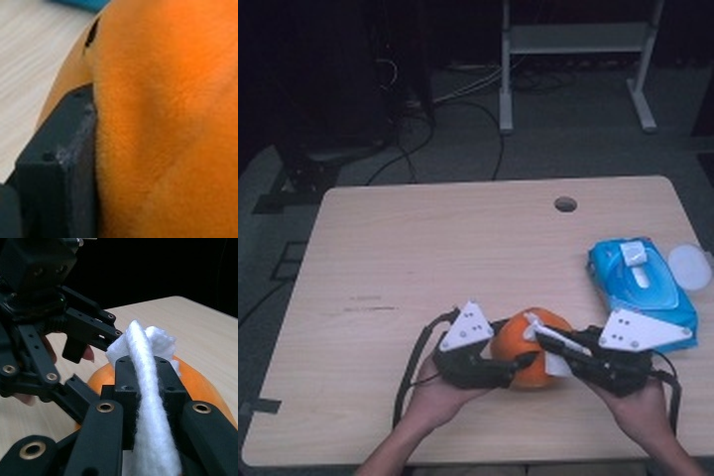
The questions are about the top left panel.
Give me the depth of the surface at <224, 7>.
Somewhere near 7.5 cm.
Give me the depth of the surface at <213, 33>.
Somewhere near 7.5 cm.
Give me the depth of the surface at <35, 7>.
Somewhere near 34.4 cm.
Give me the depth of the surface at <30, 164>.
Somewhere near 7.1 cm.
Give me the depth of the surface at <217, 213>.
Somewhere near 7.3 cm.
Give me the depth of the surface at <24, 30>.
Somewhere near 32.4 cm.
